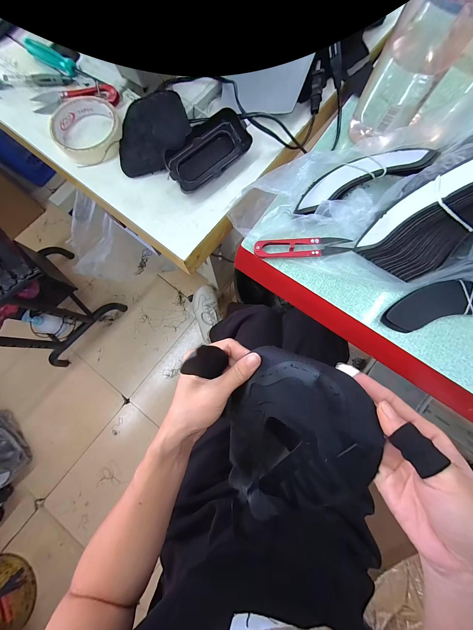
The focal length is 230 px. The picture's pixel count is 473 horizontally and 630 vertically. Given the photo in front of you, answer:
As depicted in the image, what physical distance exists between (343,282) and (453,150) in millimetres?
189

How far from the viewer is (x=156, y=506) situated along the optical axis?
0.260 m

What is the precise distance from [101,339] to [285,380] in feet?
3.421

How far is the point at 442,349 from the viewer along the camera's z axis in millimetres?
268

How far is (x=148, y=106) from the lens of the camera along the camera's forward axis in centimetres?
31.1

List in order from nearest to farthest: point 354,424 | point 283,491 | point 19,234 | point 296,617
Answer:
point 354,424, point 283,491, point 296,617, point 19,234

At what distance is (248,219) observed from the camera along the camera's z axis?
297 millimetres

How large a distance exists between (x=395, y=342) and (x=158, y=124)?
400 mm

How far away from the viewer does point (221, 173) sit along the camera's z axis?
0.300 m

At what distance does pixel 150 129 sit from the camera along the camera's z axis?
300 mm

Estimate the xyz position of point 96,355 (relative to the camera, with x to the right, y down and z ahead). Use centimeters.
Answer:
(-61.8, 17.8, 102.3)

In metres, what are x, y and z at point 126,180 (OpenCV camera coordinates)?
(-0.143, -0.175, 0.301)

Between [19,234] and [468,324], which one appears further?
[19,234]

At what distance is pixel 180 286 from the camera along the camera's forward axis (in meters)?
1.089

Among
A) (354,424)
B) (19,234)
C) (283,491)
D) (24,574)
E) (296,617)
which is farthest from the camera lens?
(19,234)

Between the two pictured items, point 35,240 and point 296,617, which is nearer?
point 296,617

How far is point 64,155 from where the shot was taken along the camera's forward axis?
1.001 feet

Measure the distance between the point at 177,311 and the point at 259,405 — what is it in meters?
0.871

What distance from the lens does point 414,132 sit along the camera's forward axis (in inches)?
10.82

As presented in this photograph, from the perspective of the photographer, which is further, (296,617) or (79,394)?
(79,394)

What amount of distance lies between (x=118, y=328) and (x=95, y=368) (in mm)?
199

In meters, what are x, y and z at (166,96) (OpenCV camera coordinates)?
(-0.095, -0.296, 0.313)

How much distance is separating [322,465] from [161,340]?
915 mm
